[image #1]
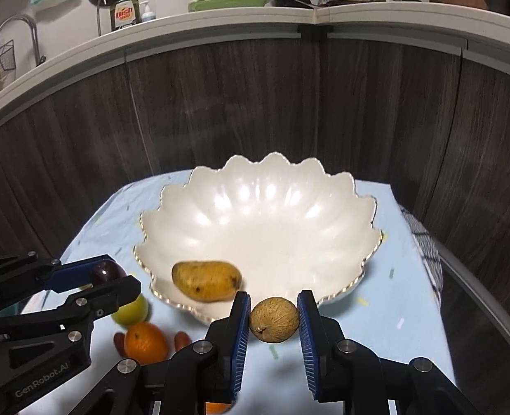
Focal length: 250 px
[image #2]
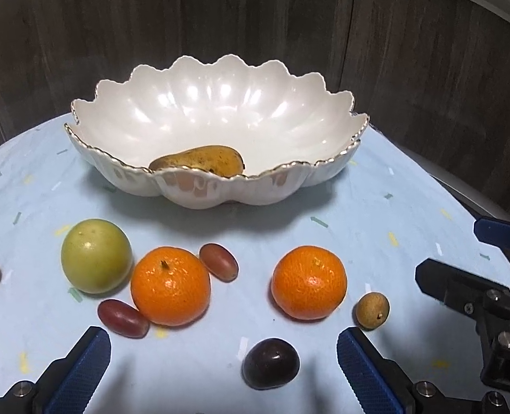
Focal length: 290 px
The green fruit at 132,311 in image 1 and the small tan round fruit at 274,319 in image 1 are 0.20 metres apart.
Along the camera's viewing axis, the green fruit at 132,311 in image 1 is 0.23 metres out.
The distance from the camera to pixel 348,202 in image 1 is 0.31 metres.
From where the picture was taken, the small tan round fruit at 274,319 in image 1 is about 0.10 metres away.
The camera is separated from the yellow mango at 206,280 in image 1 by 0.24 metres.
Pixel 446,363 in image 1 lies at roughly 0.16 metres from the camera.
